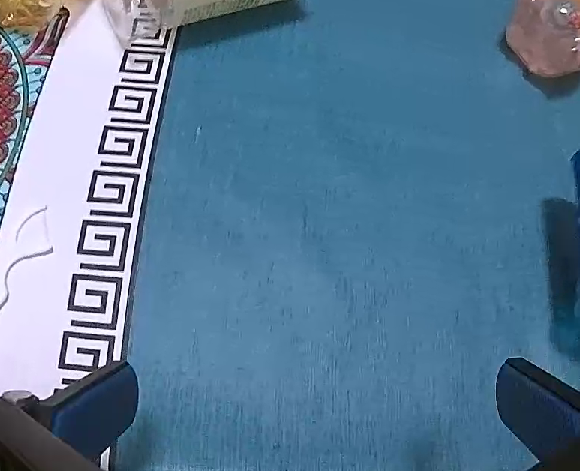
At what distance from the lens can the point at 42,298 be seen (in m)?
0.216

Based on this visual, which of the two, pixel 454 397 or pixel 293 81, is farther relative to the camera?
pixel 293 81

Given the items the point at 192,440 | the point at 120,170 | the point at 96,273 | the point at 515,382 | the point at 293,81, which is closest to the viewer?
the point at 515,382

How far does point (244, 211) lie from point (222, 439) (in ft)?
0.329

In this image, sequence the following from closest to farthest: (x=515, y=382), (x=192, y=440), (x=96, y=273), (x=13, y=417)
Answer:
(x=13, y=417) < (x=515, y=382) < (x=192, y=440) < (x=96, y=273)

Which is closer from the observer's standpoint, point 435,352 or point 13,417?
point 13,417

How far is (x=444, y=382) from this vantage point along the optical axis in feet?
0.766

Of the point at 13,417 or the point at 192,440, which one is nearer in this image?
the point at 13,417

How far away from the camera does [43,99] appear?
254mm

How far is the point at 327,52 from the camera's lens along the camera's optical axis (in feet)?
0.984

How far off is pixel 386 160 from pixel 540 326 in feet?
0.372

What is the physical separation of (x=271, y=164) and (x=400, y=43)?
12.1 centimetres

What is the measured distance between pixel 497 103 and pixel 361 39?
3.50 inches

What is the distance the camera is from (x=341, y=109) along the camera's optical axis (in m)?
0.285

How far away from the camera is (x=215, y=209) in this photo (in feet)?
0.813

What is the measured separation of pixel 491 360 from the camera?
242 mm

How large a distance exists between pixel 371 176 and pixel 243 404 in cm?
12.5

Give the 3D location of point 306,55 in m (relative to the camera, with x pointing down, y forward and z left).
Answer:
(-0.098, 0.296, -0.008)

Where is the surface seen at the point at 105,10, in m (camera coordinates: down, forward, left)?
(-0.123, 0.280, 0.103)

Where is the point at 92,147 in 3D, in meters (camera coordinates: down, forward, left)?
(-0.041, 0.249, 0.092)

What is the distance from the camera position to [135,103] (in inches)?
10.36

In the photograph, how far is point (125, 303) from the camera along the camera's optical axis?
0.222 m

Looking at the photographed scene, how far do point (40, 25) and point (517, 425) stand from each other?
0.287 meters
